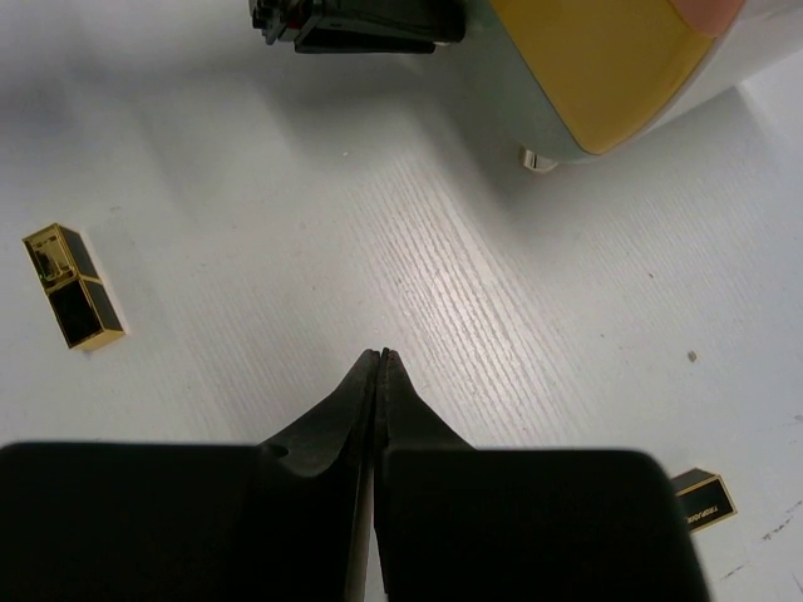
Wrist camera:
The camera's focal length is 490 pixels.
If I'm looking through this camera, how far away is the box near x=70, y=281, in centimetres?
28.5
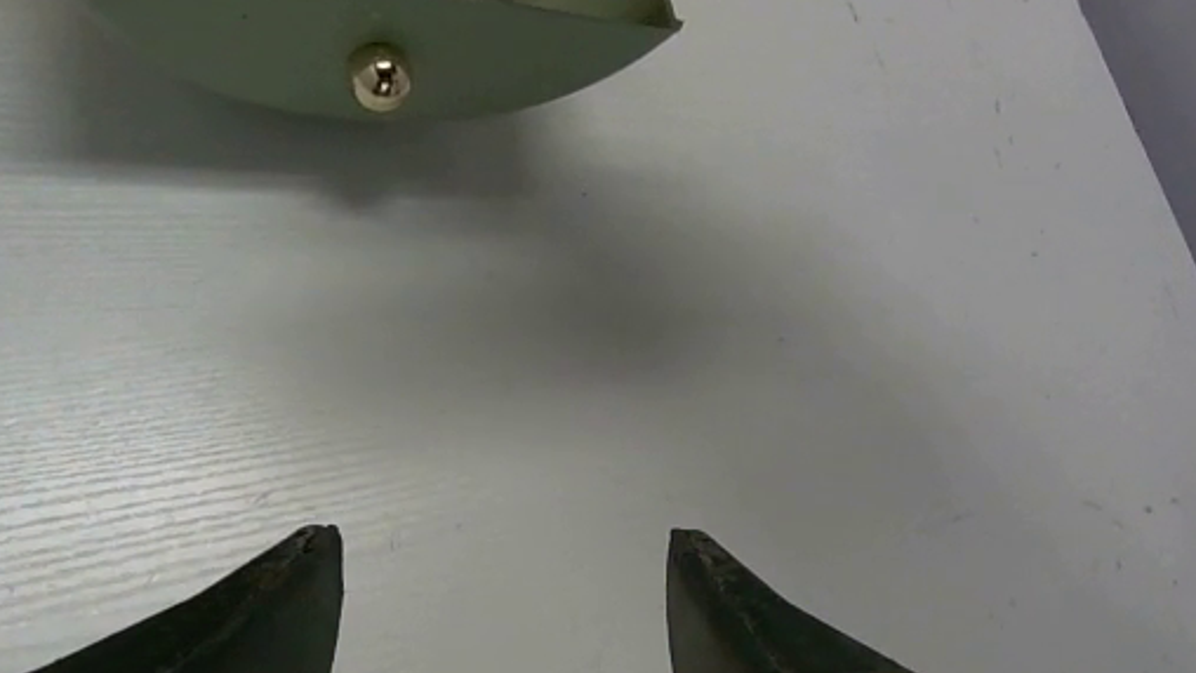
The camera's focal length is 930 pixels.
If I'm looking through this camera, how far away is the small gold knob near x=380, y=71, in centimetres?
31.0
